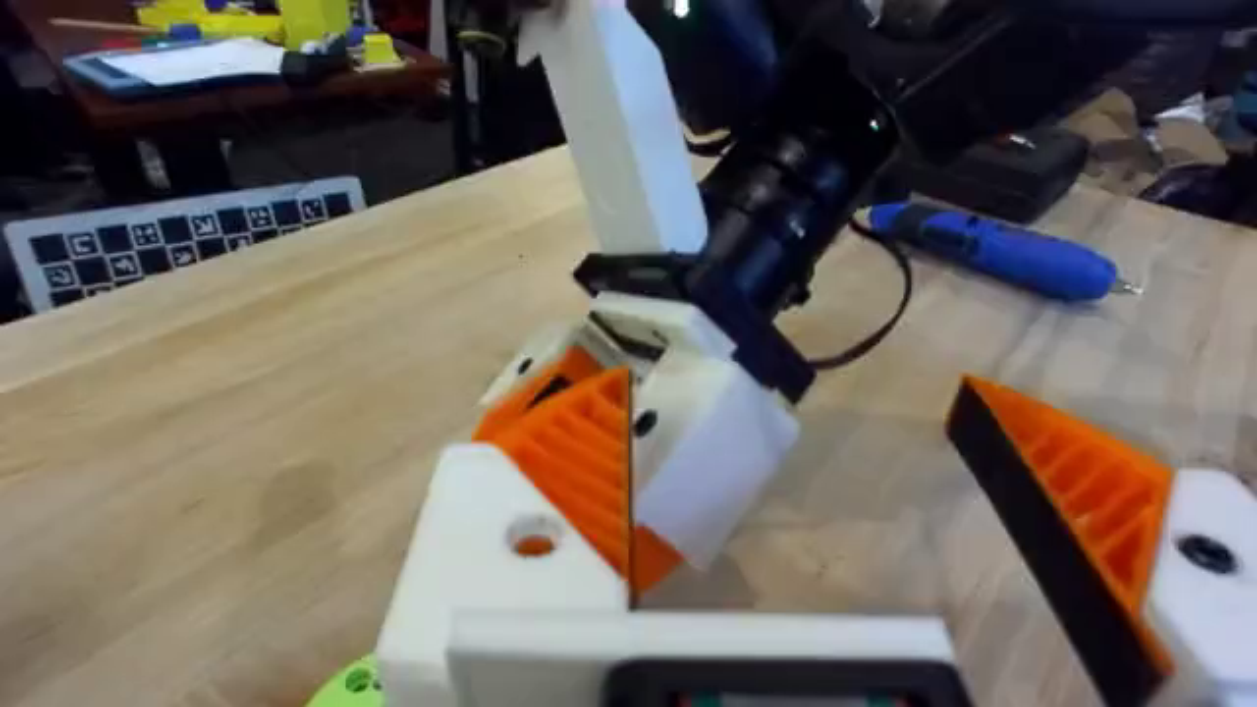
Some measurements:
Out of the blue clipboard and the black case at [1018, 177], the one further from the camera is the blue clipboard.
